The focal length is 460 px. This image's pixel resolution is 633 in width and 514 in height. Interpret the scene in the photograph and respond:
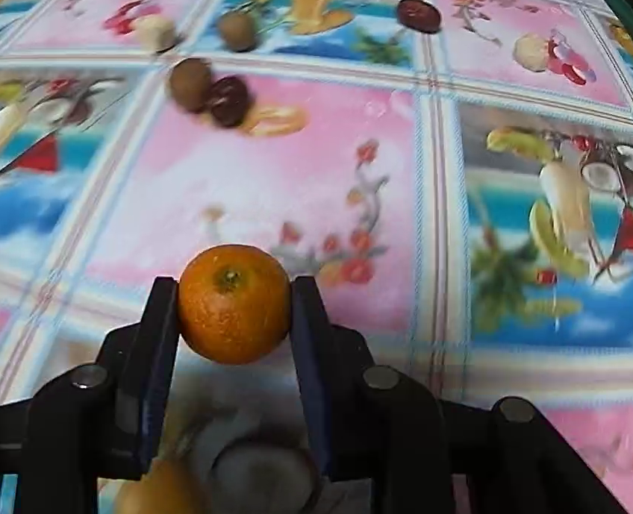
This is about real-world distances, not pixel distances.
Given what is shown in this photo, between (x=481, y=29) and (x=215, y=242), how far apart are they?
0.22 meters

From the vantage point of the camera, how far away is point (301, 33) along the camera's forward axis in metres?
0.24

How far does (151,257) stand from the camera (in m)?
0.16

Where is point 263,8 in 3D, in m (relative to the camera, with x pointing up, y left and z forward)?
(0.155, 0.030, 0.257)

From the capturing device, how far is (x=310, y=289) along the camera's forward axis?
0.12m

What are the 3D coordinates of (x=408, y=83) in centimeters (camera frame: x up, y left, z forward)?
(8.6, -5.0, 22.0)

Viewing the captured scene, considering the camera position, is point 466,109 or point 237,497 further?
point 466,109

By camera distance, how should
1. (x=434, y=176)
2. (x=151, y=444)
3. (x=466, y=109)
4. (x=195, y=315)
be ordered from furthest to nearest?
(x=466, y=109)
(x=434, y=176)
(x=195, y=315)
(x=151, y=444)

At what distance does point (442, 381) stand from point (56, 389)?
0.381 ft

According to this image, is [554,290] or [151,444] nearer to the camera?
[151,444]

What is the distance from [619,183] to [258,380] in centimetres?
19.1

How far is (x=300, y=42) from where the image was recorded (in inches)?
9.37

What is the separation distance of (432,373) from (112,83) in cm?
20.8

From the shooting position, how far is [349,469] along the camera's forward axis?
0.07 m

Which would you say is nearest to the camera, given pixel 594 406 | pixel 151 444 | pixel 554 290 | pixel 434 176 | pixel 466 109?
pixel 151 444

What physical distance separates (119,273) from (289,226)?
0.218 feet

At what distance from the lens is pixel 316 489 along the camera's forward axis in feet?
0.42

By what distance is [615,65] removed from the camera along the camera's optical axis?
0.25 m

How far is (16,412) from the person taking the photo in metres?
0.07

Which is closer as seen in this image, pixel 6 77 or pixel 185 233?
pixel 185 233

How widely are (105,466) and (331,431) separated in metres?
0.04

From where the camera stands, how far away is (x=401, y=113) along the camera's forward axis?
208 mm

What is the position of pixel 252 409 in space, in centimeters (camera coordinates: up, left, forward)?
(-4.9, 1.8, 13.8)
